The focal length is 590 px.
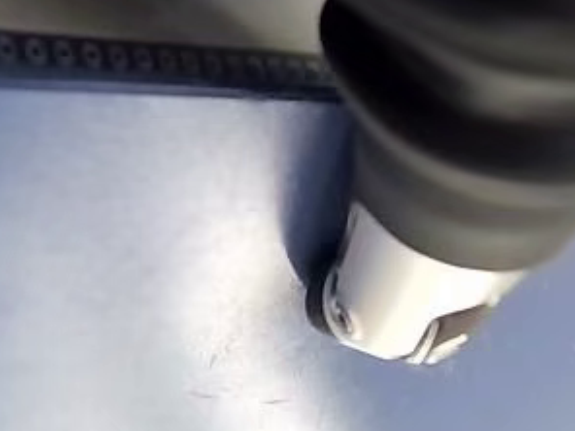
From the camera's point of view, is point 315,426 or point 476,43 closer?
point 476,43

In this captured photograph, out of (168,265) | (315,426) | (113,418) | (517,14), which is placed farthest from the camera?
(315,426)

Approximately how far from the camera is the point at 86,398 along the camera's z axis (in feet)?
0.307

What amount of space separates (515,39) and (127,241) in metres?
0.049

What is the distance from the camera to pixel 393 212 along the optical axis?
0.076 m

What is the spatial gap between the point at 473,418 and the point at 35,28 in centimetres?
15.3

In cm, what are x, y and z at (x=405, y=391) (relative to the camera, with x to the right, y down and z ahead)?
(2.5, 3.7, 13.0)

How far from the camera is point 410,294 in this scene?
0.083m

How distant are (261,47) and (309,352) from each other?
0.176ft

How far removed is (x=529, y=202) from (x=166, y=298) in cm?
4.8

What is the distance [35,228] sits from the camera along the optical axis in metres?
0.070

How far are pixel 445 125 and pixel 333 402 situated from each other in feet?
0.225

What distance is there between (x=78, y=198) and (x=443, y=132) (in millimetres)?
43

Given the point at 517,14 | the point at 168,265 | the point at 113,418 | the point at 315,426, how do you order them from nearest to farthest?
the point at 517,14 → the point at 168,265 → the point at 113,418 → the point at 315,426

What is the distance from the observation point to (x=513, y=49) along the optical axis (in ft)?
0.195

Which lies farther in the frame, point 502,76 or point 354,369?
point 354,369

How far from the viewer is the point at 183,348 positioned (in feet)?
0.299

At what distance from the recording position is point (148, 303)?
8.2 centimetres

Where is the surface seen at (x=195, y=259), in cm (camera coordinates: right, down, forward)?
(-1.3, 0.6, 7.9)

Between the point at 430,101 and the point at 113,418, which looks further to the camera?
the point at 113,418

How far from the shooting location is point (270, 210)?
0.078 metres

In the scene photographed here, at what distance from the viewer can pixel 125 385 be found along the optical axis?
0.093 meters

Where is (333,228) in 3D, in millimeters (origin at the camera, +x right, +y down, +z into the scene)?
(6, 2, 87)
